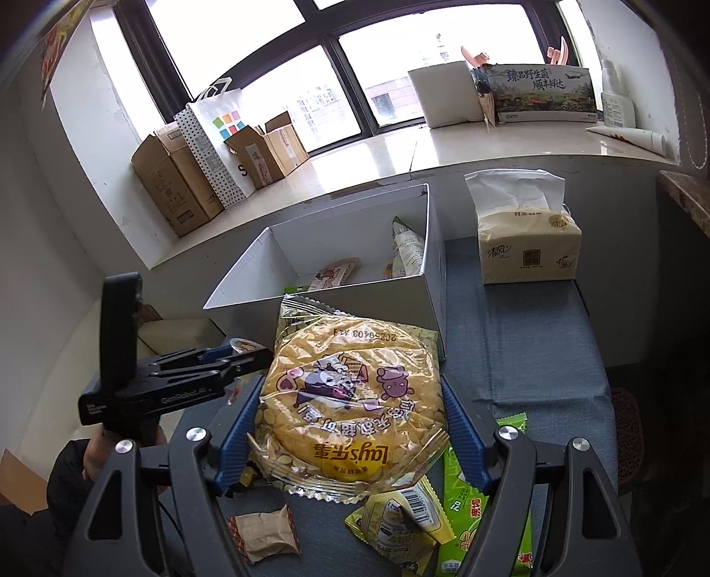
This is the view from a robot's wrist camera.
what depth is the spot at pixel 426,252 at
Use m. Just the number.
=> 0.224
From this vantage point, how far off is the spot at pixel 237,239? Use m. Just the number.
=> 0.565
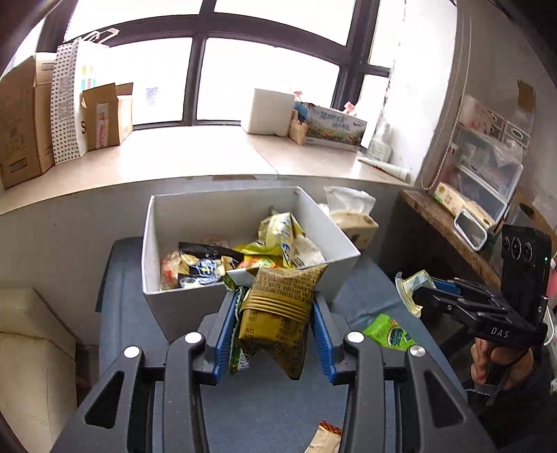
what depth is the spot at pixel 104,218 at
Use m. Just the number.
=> 0.335
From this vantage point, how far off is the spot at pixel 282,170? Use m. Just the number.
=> 0.464
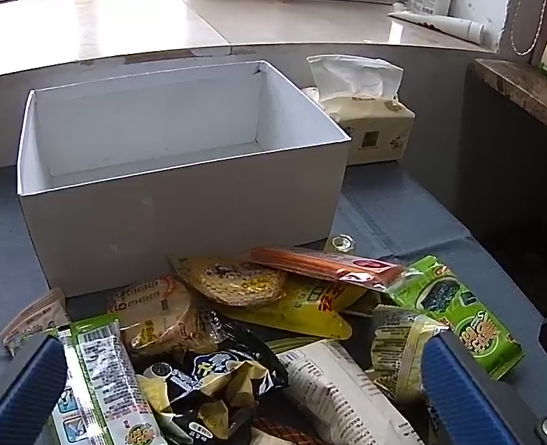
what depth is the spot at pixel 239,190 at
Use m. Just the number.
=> 0.361
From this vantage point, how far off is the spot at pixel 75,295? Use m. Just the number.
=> 0.359
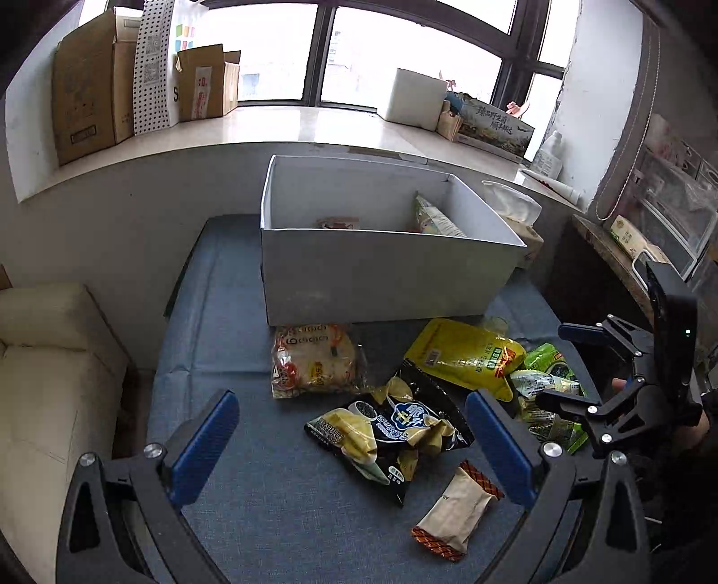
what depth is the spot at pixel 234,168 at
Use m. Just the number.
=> 0.365
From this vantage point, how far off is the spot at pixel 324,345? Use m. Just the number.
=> 0.259
